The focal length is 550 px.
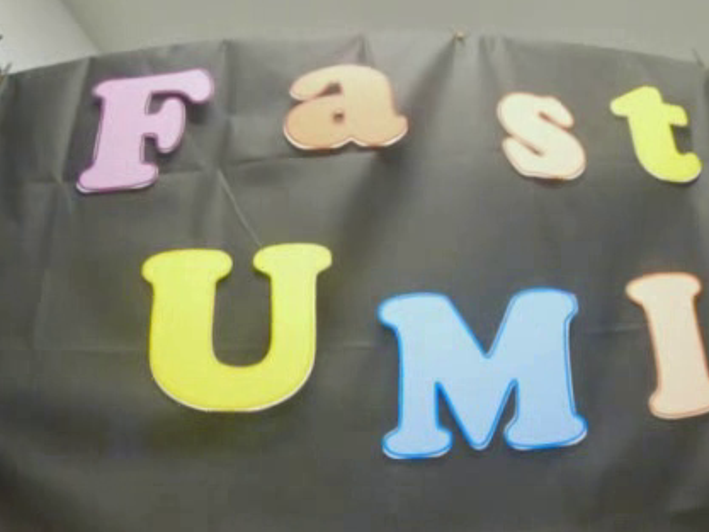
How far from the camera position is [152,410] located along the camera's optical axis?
2.847ft

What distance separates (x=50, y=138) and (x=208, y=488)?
3.229 ft

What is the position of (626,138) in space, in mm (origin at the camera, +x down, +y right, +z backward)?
(-360, 660, -1169)

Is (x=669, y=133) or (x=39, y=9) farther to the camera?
(x=39, y=9)

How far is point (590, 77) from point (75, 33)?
2415mm

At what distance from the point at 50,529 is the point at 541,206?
1.199m

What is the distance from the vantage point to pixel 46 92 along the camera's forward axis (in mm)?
1213

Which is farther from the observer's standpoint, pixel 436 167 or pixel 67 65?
pixel 67 65

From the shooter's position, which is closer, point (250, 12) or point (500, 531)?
point (500, 531)

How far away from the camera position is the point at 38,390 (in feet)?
2.790

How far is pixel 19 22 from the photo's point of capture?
1.819 m

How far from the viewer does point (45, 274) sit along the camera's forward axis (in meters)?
0.981

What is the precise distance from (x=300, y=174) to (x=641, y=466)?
93.7 centimetres

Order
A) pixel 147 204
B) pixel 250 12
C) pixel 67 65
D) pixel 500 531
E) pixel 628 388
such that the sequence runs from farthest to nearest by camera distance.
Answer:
1. pixel 250 12
2. pixel 67 65
3. pixel 147 204
4. pixel 628 388
5. pixel 500 531

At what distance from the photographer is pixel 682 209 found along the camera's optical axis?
1.090 m

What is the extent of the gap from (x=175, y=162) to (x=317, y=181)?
32.4 centimetres

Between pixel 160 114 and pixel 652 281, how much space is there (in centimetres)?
116.7

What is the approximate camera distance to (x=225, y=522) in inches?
31.81

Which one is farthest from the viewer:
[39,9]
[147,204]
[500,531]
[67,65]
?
[39,9]

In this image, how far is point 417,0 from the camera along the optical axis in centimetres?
232.6

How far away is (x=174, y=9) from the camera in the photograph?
2379 millimetres

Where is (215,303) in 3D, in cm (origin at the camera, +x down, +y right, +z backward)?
(7.6, -25.5, -97.2)

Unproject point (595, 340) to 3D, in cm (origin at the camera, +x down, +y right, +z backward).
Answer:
(15.0, 46.4, -95.8)
